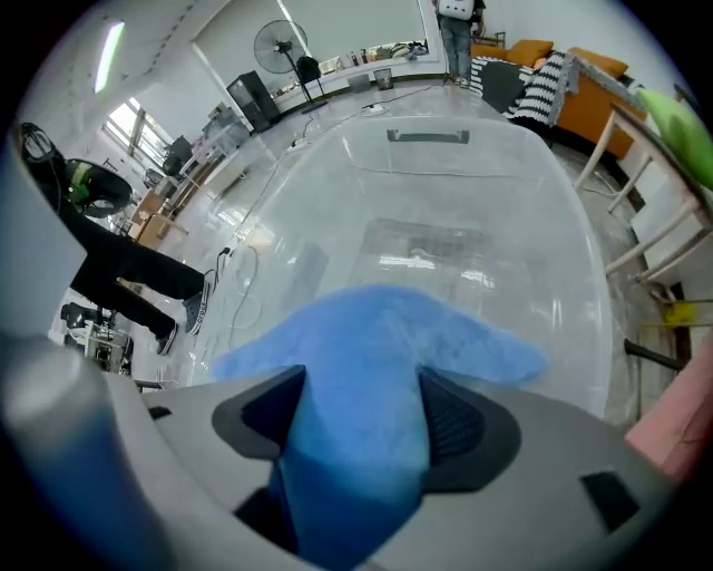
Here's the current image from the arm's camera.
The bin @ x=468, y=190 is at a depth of 47.6 centimetres.
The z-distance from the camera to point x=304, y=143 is 100.7 centimetres.
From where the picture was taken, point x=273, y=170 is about 98.4 centimetres away.
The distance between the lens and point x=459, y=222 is 44.0 centimetres.
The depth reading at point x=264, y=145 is 146.4 centimetres.
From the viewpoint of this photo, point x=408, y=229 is 48.0 centimetres away.
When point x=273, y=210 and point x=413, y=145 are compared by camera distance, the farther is point x=413, y=145.
